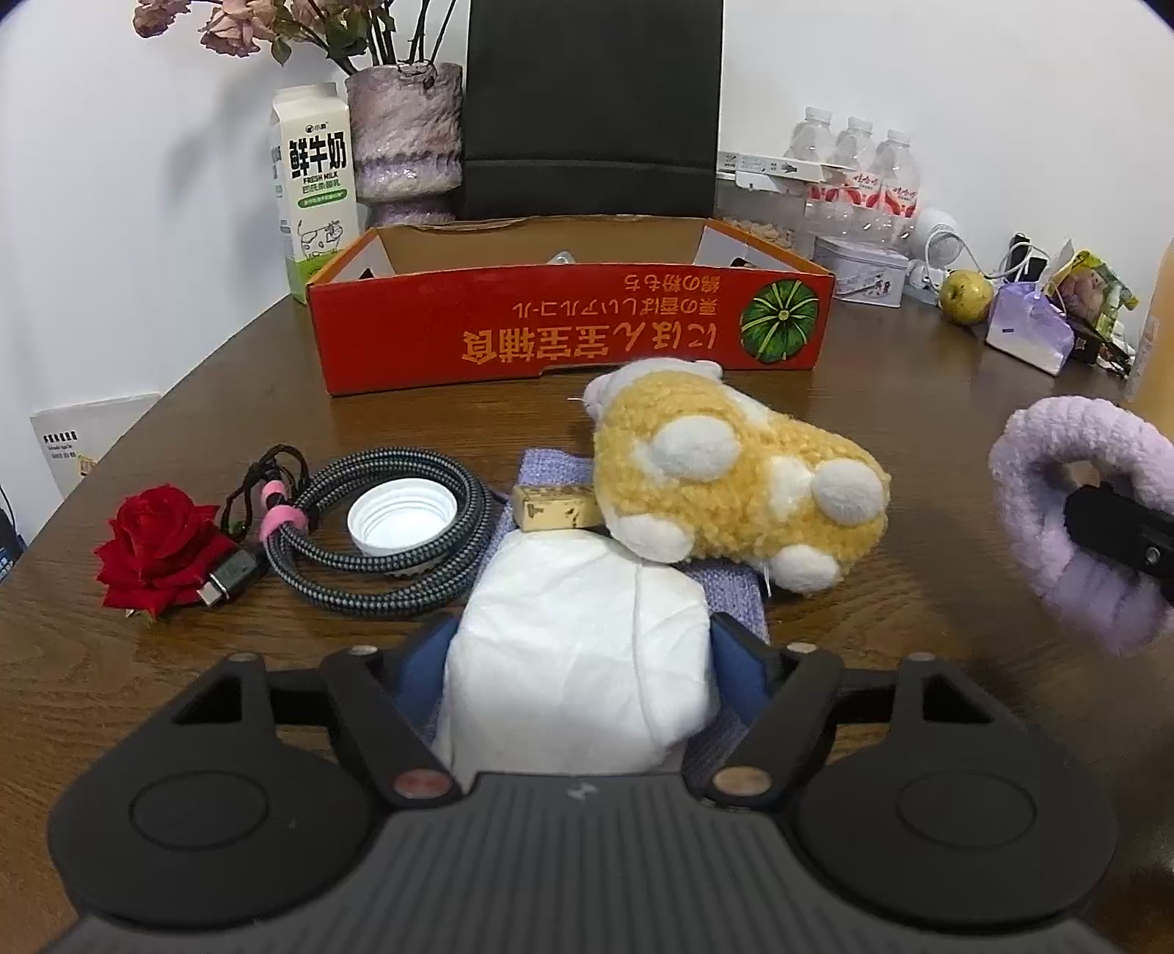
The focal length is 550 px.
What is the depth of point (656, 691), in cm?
12.3
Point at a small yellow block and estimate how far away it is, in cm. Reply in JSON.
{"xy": [555, 507], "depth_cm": 18.5}
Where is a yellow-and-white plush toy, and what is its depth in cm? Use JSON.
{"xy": [734, 478], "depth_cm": 15.4}
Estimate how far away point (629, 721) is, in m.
0.12
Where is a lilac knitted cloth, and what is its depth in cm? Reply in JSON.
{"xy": [727, 595], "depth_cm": 17.0}
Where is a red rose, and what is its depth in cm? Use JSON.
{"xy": [158, 555], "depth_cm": 15.1}
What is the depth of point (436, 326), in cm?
29.0
